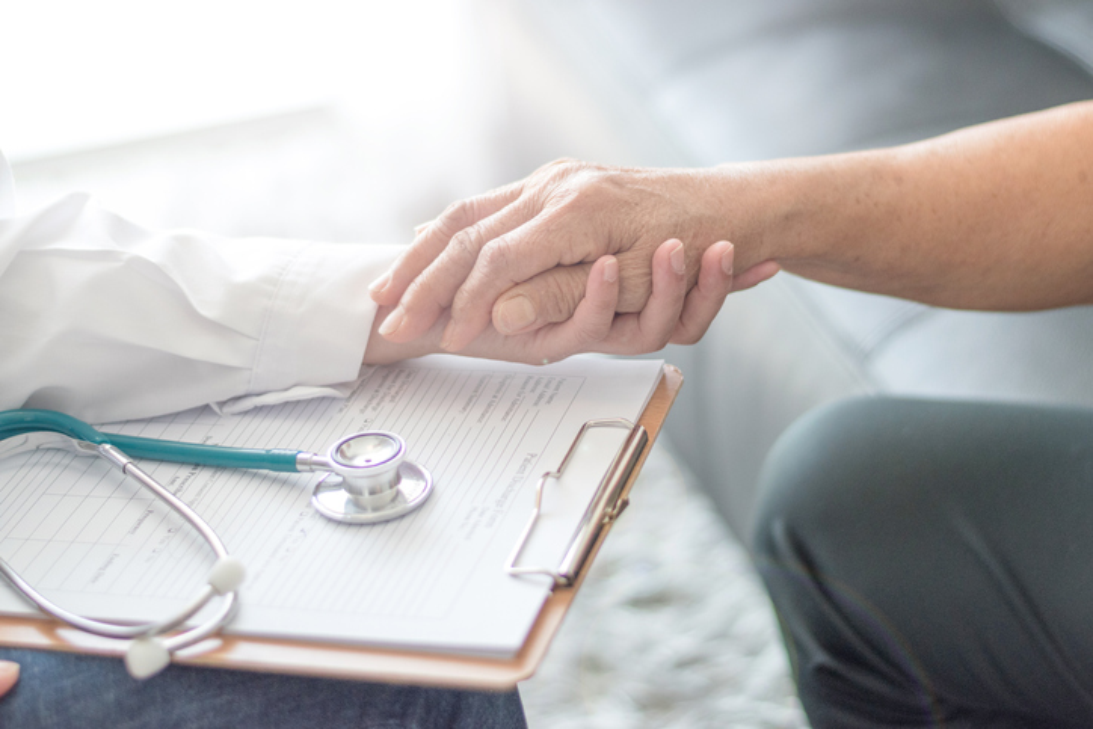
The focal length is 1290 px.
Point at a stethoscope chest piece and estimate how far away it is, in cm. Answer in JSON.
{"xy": [370, 480], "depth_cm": 58.5}
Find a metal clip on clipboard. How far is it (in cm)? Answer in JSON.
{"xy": [595, 509], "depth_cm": 58.2}
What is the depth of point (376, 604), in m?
0.55
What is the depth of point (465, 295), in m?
0.69
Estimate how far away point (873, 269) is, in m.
0.81
